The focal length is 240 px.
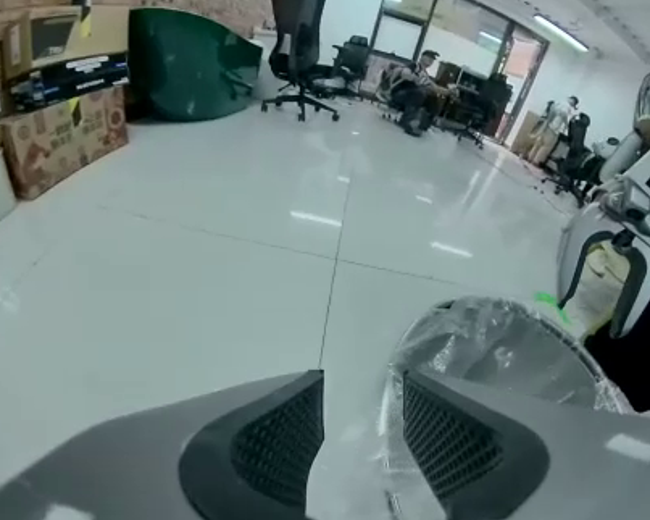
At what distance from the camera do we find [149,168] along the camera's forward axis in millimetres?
884

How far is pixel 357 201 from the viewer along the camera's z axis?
3.047 ft

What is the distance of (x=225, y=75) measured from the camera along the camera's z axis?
136.9 cm

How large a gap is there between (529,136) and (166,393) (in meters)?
5.805

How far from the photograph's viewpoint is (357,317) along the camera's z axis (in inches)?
20.73

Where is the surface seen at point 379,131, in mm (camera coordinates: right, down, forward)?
(481, -1186, 2035)

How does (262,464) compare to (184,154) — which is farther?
(184,154)

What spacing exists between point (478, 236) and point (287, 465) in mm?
1066

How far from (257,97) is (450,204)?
1967 millimetres

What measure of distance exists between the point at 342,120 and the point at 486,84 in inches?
103.32

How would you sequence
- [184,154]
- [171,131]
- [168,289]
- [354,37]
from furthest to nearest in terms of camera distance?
[354,37], [171,131], [184,154], [168,289]

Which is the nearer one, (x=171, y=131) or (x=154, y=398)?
(x=154, y=398)

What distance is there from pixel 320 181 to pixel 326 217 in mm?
272

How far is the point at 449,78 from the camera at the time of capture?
115.07 inches

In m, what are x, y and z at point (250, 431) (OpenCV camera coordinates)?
(-0.027, 0.059, 0.074)

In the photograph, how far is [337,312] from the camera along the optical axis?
1.739 feet

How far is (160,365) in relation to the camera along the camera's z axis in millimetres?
383

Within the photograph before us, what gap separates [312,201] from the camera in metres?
0.868

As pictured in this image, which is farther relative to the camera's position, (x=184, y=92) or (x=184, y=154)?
(x=184, y=92)

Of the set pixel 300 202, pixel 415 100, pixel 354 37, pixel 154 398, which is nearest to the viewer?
pixel 154 398

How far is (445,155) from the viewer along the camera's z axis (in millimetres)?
1915

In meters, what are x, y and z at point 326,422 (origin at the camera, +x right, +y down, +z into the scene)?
(-0.004, 0.267, 0.360)

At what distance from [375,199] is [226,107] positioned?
54.69 inches
